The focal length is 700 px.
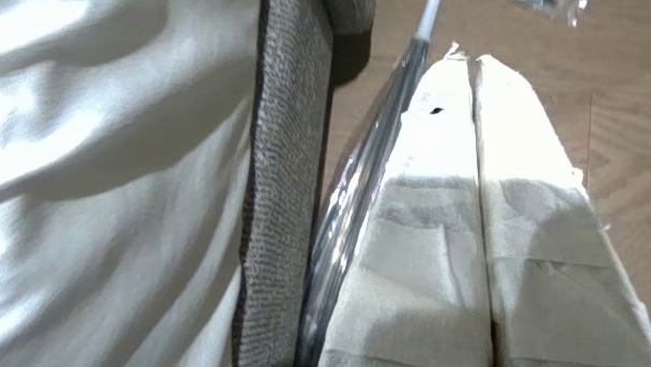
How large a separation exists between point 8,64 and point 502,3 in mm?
613

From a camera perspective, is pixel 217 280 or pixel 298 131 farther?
pixel 298 131

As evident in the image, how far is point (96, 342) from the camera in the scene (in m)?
0.218

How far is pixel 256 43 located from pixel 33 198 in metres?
0.199

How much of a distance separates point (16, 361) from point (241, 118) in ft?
0.598

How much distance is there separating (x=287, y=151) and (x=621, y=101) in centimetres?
40.8

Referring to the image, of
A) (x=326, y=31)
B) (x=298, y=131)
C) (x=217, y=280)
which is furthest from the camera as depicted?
(x=326, y=31)

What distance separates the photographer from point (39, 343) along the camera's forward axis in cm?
19.2

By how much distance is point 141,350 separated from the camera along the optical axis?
25.6 centimetres

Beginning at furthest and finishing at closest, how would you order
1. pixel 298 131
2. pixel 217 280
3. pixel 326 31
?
pixel 326 31 → pixel 298 131 → pixel 217 280

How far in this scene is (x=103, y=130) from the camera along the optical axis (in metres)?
0.204

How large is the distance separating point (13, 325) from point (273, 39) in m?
0.255

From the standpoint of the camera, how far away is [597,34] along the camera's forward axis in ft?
2.250

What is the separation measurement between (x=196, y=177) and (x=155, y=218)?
0.040 meters

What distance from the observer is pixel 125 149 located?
0.739ft

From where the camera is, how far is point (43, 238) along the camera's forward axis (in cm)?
18.9

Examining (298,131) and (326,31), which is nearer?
(298,131)

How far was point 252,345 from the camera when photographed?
16.07 inches

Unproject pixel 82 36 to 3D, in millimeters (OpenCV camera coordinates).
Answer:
(-65, -40, 193)

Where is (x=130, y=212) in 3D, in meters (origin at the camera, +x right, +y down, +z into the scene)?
(-0.062, 0.008, 0.232)

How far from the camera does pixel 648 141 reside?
66.7 centimetres

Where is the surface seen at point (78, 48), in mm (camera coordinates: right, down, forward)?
(-66, -37, 192)
